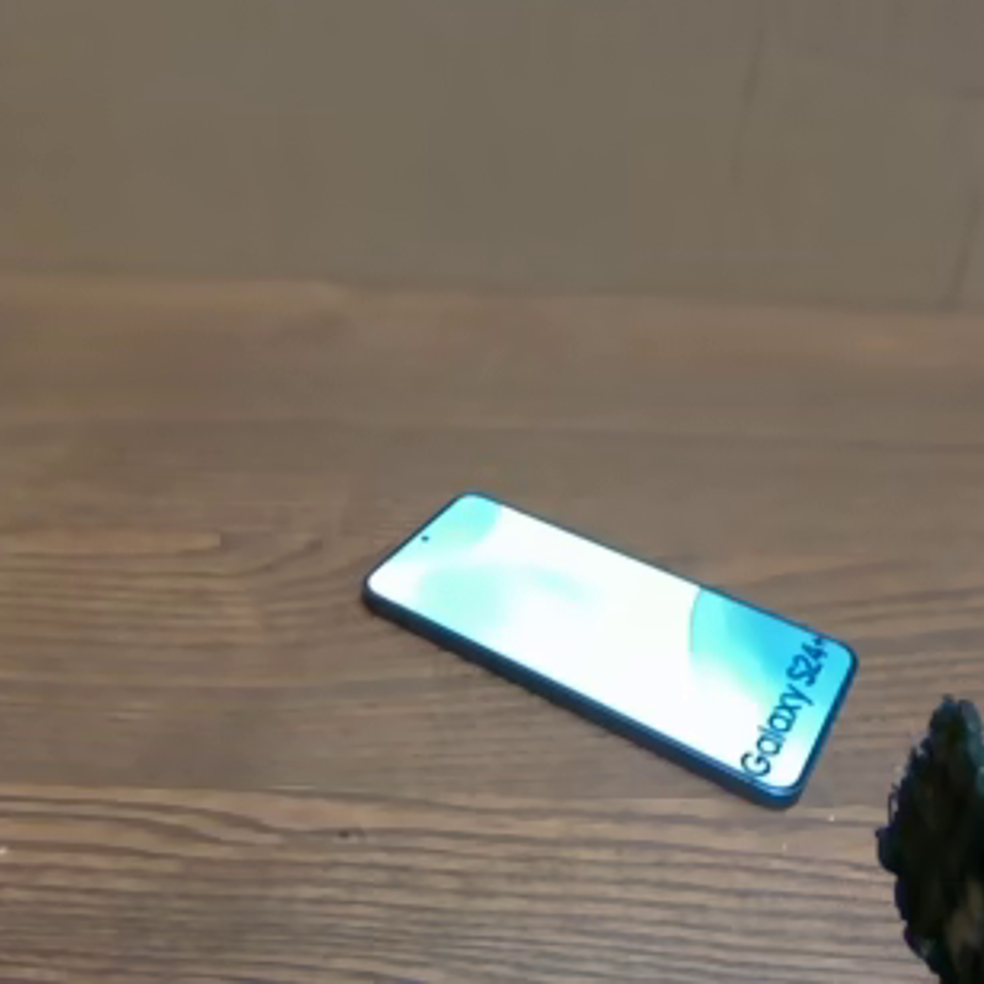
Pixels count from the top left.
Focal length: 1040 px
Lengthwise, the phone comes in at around 0.158 m.
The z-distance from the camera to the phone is 0.335 m.
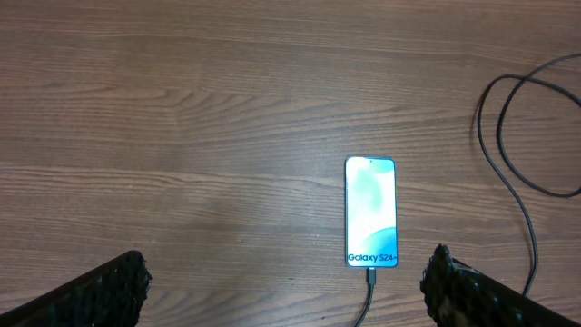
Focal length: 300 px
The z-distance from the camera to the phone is 0.441 m.
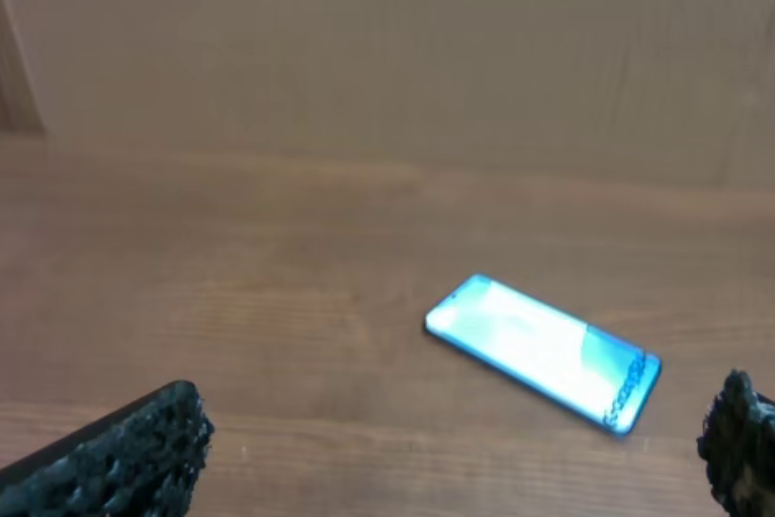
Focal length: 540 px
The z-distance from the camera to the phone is 0.357 m.
